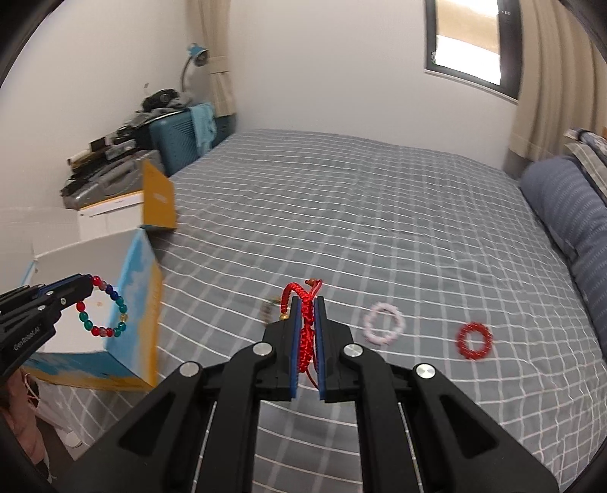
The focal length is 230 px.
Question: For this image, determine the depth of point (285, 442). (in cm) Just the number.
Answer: 19.5

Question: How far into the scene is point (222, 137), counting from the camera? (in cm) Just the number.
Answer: 110.3

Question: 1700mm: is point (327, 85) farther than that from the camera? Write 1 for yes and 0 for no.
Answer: 0

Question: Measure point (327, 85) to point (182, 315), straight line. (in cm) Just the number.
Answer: 107.6

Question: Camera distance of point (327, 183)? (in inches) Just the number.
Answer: 28.9

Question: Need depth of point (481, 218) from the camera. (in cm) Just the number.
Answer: 59.4

